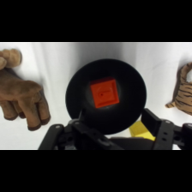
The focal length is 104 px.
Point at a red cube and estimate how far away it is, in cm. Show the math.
Location: (104, 92)
Opposite edges: (92, 95), (117, 89)
Span in the image = √((117 - 92)² + (95 - 89)²) = 26 px
True span ≈ 5.5 cm
Depth = focal length × true span / span in the image = 104 × 5.5 / 26 = 22.0 cm
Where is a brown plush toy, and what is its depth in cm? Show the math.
Location: (21, 96)
Opposite edges: (7, 50), (31, 130)
Span in the image = √((31 - 7)² + (130 - 50)²) = 84 px
True span ≈ 19.4 cm
Depth = focal length × true span / span in the image = 104 × 19.4 / 84 = 24.0 cm
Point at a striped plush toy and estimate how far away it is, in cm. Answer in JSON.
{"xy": [182, 87], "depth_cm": 26.2}
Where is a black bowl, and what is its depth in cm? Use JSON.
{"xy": [75, 92], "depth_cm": 24.9}
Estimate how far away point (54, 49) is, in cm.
24.4
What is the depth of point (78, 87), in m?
0.25
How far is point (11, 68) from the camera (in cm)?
25.5
